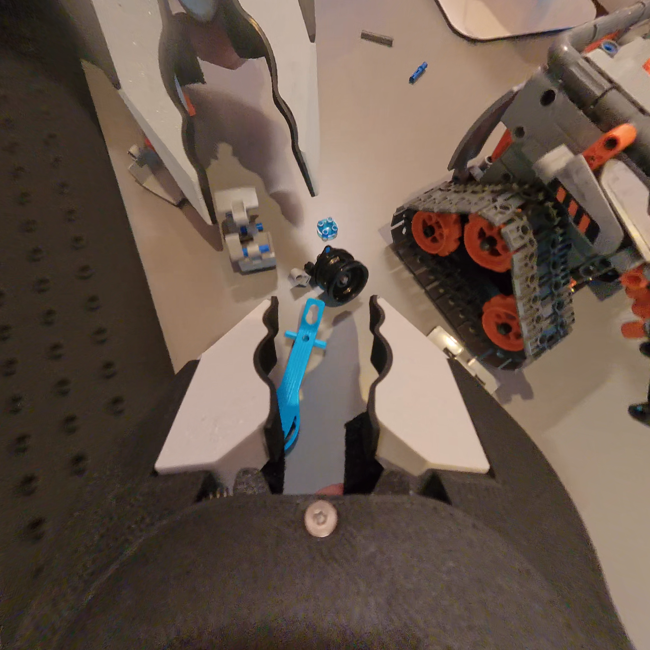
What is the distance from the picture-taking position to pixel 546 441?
18.3 cm

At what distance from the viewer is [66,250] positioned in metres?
0.17

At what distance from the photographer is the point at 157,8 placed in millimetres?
114

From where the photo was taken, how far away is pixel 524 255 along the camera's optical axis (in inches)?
5.24

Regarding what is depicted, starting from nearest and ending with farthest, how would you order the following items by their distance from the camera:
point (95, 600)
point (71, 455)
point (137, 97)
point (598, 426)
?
point (95, 600), point (137, 97), point (71, 455), point (598, 426)

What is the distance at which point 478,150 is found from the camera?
0.569 ft

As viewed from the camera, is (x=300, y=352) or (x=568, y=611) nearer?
(x=568, y=611)

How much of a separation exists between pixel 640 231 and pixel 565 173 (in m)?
0.03

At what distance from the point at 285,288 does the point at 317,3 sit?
0.996 feet

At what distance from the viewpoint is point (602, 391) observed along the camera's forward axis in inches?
7.64

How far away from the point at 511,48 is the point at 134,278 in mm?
408

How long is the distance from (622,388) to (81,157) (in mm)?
412

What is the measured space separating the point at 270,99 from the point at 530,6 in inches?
11.74

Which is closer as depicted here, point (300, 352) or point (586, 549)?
point (586, 549)

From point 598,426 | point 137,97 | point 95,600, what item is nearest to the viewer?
point 95,600

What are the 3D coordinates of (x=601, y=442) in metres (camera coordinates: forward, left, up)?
(0.185, -0.183, -0.078)

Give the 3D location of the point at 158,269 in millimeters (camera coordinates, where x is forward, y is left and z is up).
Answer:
(195, 118, 39)

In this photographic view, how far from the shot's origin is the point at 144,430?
6.8 cm

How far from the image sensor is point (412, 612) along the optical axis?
4.0 cm

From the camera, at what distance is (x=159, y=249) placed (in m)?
0.20

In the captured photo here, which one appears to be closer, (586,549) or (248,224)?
(586,549)

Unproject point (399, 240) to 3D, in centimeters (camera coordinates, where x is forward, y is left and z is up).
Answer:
(20.9, -5.5, 6.3)

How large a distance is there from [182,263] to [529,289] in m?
0.21
